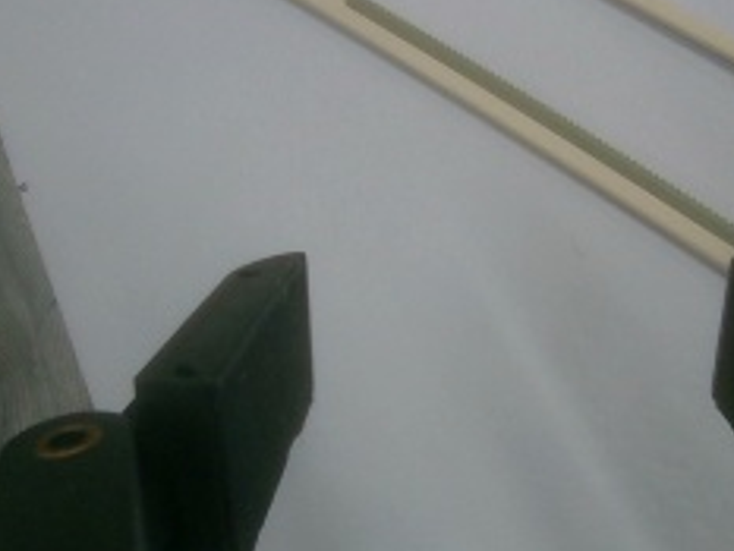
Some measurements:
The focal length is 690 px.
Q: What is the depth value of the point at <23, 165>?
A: 0.236 m or so.
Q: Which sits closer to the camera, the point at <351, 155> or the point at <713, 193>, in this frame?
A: The point at <713, 193>.
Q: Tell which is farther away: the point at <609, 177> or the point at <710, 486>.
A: The more distant is the point at <609, 177>.
